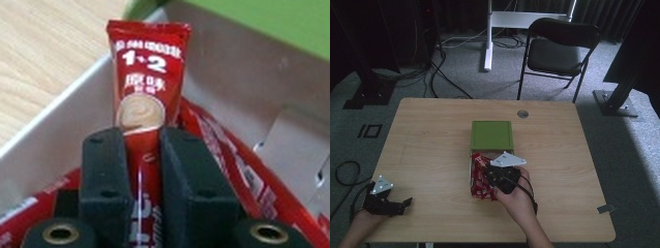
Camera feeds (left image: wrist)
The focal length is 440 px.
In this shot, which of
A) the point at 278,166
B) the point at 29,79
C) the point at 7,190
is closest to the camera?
the point at 7,190

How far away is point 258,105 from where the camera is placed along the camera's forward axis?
0.21 metres

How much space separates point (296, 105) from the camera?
0.20 meters

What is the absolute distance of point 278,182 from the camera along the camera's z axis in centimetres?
18.6

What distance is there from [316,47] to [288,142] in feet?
0.23

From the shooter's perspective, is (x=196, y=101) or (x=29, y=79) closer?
(x=196, y=101)

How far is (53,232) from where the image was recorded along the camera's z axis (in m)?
0.07

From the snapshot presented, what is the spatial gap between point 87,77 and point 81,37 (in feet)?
0.66

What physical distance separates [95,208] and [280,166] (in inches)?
6.44

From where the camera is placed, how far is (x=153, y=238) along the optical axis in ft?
0.30

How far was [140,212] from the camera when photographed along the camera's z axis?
3.65 inches

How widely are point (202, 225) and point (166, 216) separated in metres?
0.02

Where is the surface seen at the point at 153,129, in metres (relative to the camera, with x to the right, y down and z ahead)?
(-0.003, 0.002, 0.108)

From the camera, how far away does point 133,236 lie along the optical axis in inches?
3.49

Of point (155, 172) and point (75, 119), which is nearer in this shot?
point (155, 172)

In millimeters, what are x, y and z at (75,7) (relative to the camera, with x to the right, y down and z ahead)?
(-76, -98, 367)

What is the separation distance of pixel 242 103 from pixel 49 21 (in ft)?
0.67

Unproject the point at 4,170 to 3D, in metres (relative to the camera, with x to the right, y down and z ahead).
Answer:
(-0.052, 0.015, 0.135)

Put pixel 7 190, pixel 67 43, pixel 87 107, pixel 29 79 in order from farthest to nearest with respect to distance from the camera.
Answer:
pixel 67 43
pixel 29 79
pixel 87 107
pixel 7 190

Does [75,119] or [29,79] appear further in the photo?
[29,79]

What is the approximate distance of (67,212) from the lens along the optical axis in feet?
0.28

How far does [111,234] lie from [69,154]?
0.09 m

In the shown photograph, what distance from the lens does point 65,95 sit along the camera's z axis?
0.15m
